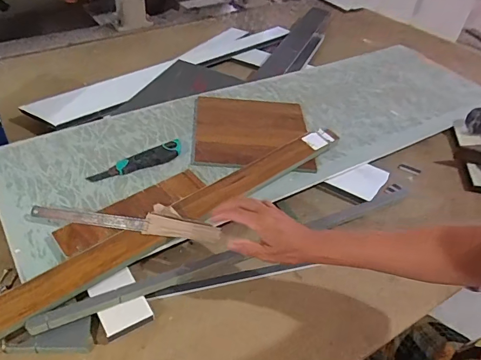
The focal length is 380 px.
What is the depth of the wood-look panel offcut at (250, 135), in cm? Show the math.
Edges: (195, 122), (307, 131)
Actual size across the line of sight ~ 24.2 cm
Apparent size = sqrt((307 - 195)**2 + (131 - 122)**2) = 112 px
Distance = focal length * actual size / apparent size = 380 * 24.2 / 112 = 82.1 cm
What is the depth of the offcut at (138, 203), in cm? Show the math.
Edges: (59, 246), (197, 177)
Actual size across the line of sight ~ 26.2 cm
Apparent size = sqrt((197 - 59)**2 + (246 - 177)**2) = 154 px
Distance = focal length * actual size / apparent size = 380 * 26.2 / 154 = 64.6 cm
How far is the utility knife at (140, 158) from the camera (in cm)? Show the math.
Edges: (88, 181), (181, 146)
Actual size across the line of sight ~ 18.7 cm
Apparent size = sqrt((181 - 88)**2 + (181 - 146)**2) = 99 px
Distance = focal length * actual size / apparent size = 380 * 18.7 / 99 = 71.8 cm
